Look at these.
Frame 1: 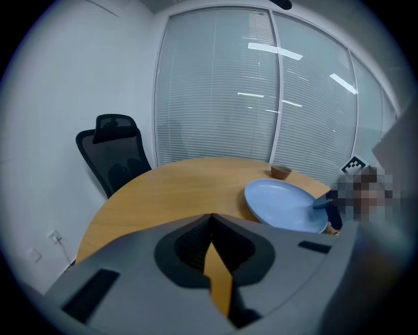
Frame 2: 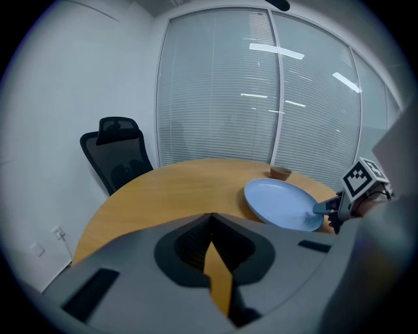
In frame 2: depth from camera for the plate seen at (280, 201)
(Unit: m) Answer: 0.265 m
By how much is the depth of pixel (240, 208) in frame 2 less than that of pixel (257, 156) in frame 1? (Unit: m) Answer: 0.504 m
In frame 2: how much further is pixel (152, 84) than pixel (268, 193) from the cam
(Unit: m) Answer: 0.384 m
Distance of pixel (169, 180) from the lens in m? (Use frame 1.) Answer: 0.353 m
